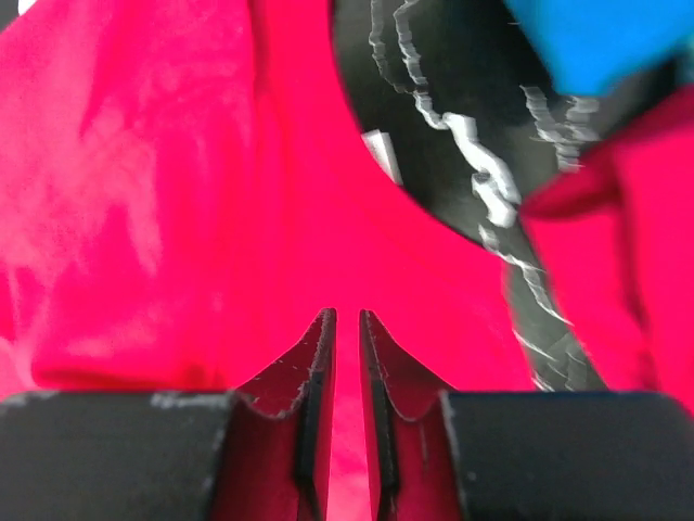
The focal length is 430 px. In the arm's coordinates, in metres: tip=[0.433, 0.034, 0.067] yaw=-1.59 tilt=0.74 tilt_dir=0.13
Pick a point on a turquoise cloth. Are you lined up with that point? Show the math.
Turquoise cloth: pixel (596, 38)
Spot straight below the gripper: (361, 291)
Error right in the picture ≈ 0.078 m
Error up in the picture ≈ 0.091 m
Picture right, in the arm's axes = (cos(yaw), sin(yaw)) = (cos(-1.59), sin(-1.59)) = (-0.019, -1.000)
Picture up, in the arm's axes = (-sin(yaw), cos(yaw)) = (1.000, -0.019)
Move = error right × picture right + error up × picture up = 0.078 × (-0.019, -1.000) + 0.091 × (1.000, -0.019) = (0.090, -0.080) m
New position = tip + move = (0.433, 0.034) + (0.090, -0.080) = (0.523, -0.046) m
Length of the move = √(0.090² + (-0.080)²) = 0.120 m
Lined up (within 0.02 m)? 0.120 ≥ 0.02, so no
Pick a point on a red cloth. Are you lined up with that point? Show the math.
Red cloth: pixel (163, 195)
Spot straight below the gripper: (361, 291)
Error right in the picture ≈ -0.092 m
Error up in the picture ≈ 0.045 m
Picture right, in the arm's axes = (cos(yaw), sin(yaw)) = (cos(-1.59), sin(-1.59)) = (-0.019, -1.000)
Picture up, in the arm's axes = (-sin(yaw), cos(yaw)) = (1.000, -0.019)
Move = error right × picture right + error up × picture up = -0.092 × (-0.019, -1.000) + 0.045 × (1.000, -0.019) = (0.047, 0.091) m
New position = tip + move = (0.433, 0.034) + (0.047, 0.091) = (0.480, 0.125) m
Length of the move = √(0.047² + 0.091²) = 0.102 m
Lined up (within 0.02 m)? 0.102 ≥ 0.02, so no
